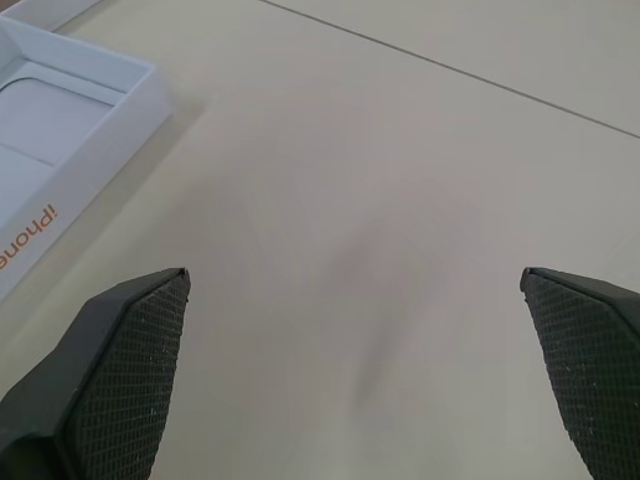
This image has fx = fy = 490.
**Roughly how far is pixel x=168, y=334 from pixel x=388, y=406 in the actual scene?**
Roughly 9.7 centimeters.

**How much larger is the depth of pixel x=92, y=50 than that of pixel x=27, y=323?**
Depth difference is 5.1 centimeters.

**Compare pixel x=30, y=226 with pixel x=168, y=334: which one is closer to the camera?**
Pixel x=168, y=334 sits closer.

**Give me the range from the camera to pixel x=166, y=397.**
8.4 centimeters or so.

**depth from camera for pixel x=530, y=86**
Maybe 25.4 centimeters.

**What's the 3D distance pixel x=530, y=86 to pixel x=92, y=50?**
I get 21.8 centimeters.

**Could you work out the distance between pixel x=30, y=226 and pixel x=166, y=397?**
Roughly 13.5 centimeters in a straight line.

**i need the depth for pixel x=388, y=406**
Roughly 16.1 centimeters from the viewpoint.

